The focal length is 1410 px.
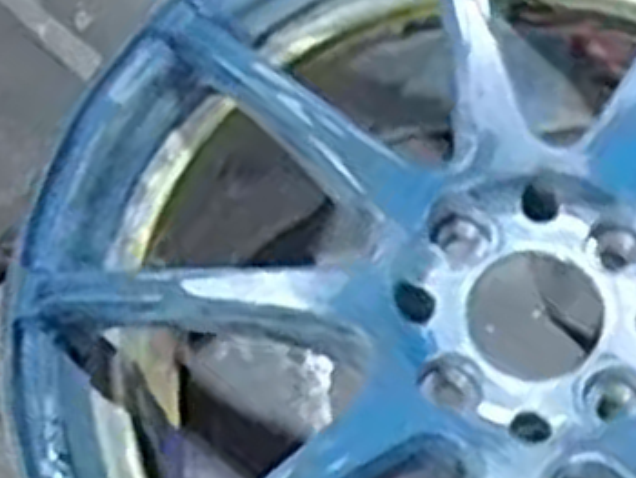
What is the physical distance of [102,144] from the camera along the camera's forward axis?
0.63 meters

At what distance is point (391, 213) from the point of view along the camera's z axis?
0.61 metres

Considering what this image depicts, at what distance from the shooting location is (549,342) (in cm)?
76.8

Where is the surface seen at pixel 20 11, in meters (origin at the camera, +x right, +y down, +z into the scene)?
(-0.183, -0.141, 0.889)

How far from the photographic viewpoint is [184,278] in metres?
0.59

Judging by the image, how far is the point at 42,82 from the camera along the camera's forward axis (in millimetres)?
854

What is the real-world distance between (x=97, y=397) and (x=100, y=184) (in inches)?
3.70

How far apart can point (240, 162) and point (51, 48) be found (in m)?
0.19

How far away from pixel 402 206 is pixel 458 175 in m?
0.03

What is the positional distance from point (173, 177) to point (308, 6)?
0.340 feet

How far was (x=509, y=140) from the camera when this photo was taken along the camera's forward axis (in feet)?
2.03

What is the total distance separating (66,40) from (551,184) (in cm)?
37.9

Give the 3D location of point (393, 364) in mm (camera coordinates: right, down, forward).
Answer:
(32, 52, 589)

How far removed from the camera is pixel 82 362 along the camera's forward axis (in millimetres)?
606

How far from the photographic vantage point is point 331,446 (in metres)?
0.56

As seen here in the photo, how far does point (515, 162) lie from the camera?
619 millimetres

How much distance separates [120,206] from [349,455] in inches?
6.33

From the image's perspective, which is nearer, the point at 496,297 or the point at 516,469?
the point at 516,469

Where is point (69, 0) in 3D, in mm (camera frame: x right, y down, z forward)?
(-154, -149, 893)
